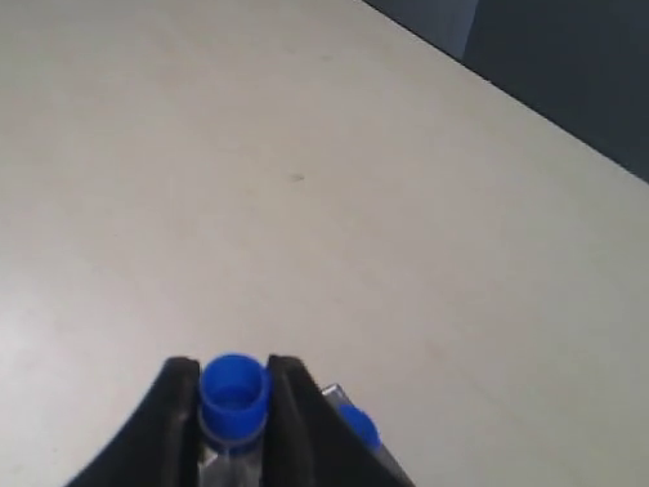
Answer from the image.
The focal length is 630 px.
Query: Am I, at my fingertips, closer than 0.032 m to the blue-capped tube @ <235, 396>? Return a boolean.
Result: true
